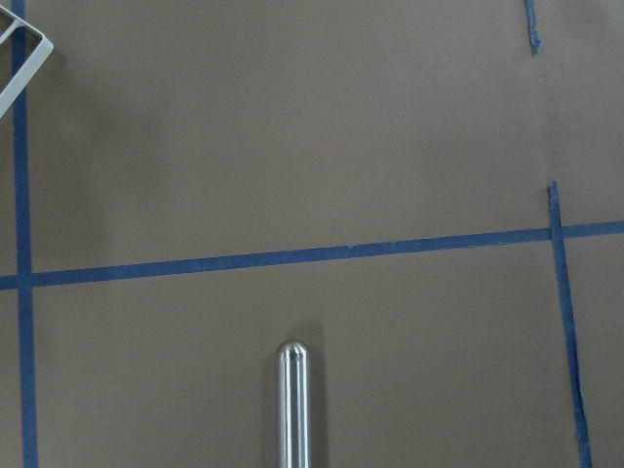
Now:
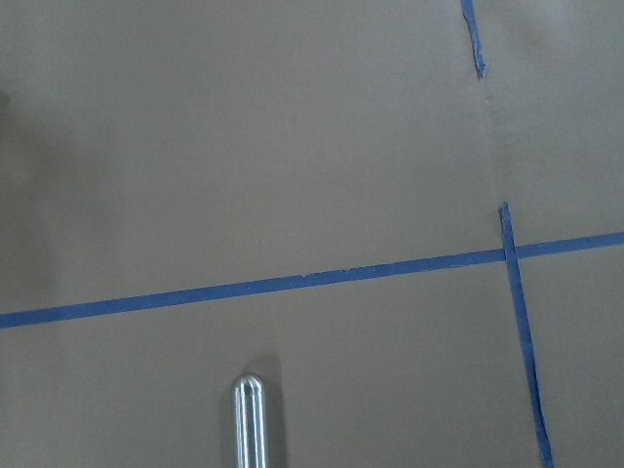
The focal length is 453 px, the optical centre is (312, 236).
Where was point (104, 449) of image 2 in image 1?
[149, 408]
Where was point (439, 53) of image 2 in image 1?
[493, 27]
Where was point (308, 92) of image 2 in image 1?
[360, 62]
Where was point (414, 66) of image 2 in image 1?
[468, 40]
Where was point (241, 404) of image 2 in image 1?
[286, 369]
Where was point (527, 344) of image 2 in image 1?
[570, 325]
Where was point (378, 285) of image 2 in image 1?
[424, 259]
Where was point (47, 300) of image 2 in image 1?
[96, 259]
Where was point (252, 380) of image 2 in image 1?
[297, 346]
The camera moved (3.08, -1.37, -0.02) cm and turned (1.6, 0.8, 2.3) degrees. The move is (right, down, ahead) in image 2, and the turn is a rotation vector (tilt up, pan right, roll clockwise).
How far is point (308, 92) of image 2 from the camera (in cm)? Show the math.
Match in image 1: (360, 62)
Lens distortion: small
Without the rotation = (360, 62) rotated by (-1.6, -0.8, -2.3) degrees = (346, 75)
Shift in x = 346 − 308 = 38 px
Pixels from centre = 346 − 312 = 34 px
Depth = (focal length × move right − pixels from centre × move ahead) / shift = (453 × 3.08 − 34 × (-0.02)) / 38 = (1395.24 − (-0.68)) / 38 = 1395.92 / 38 = 36.7 cm
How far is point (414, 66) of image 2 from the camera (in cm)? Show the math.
Match in image 1: (468, 40)
Lens distortion: small
Without the rotation = (468, 40) rotated by (-1.6, -0.8, -2.3) degrees = (452, 50)
Shift in x = 452 − 414 = 38 px
Pixels from centre = 452 − 312 = 140 px
Depth = (focal length × move right − pixels from centre × move ahead) / shift = (453 × 3.08 − 140 × (-0.02)) / 38 = (1395.24 − (-2.8)) / 38 = 1398.04 / 38 = 36.8 cm
